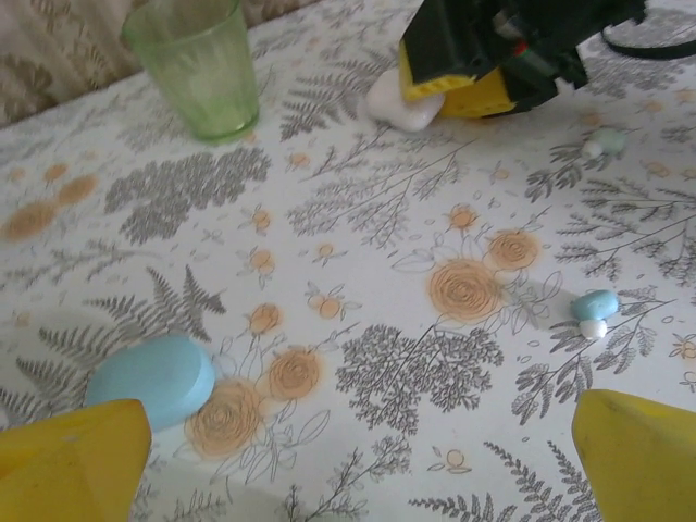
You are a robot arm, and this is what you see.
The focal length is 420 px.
what depth is the point at [648, 22] at
A. 37.9 centimetres B. 17.7 centimetres C. 81.2 centimetres
A
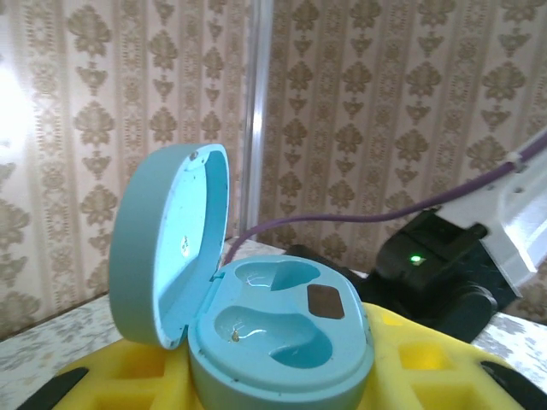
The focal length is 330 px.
what depth is the point at [24, 357] at
A. 43.1 centimetres B. 88.5 centimetres
A
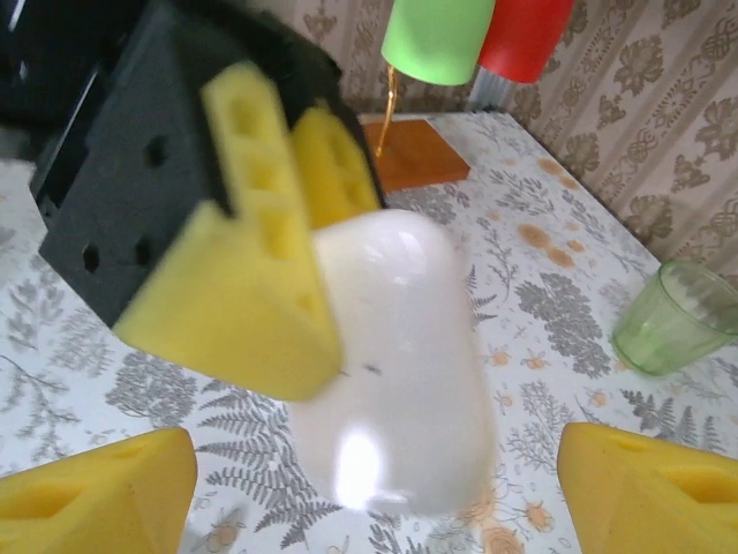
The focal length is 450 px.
what depth is the point at [108, 359] at
A. 98.3 centimetres B. 33.4 centimetres C. 57.3 centimetres
B
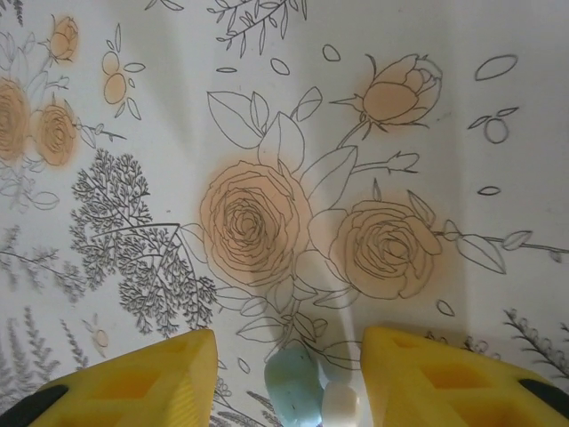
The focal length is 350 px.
what depth is the point at [273, 331] at
A. 10.8 centimetres B. 19.5 centimetres C. 63.7 centimetres D. 35.2 centimetres
A
